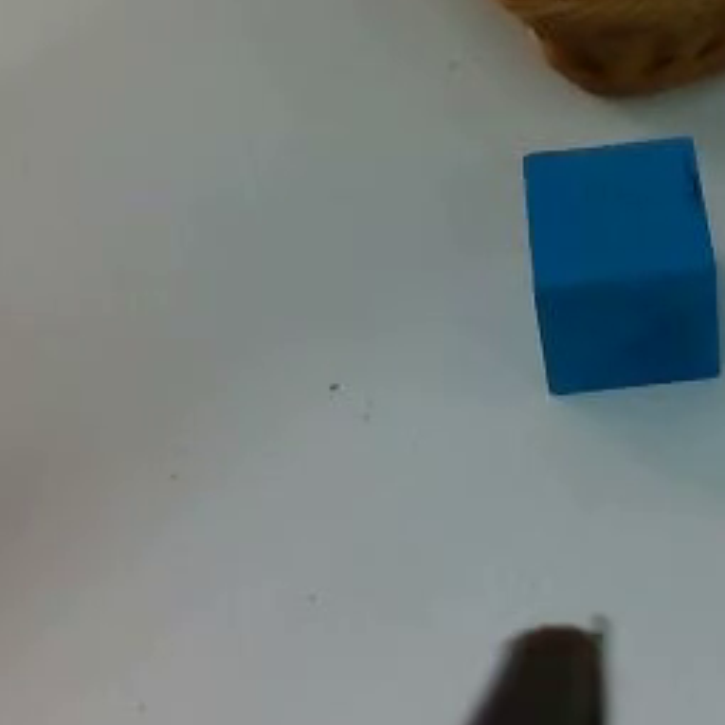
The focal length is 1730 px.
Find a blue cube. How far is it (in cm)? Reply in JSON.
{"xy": [621, 262], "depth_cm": 45.2}
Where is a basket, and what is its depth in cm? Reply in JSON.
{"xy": [658, 9], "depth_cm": 50.6}
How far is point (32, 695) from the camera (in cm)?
43.2
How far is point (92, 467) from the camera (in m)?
0.477
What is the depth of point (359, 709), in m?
0.425
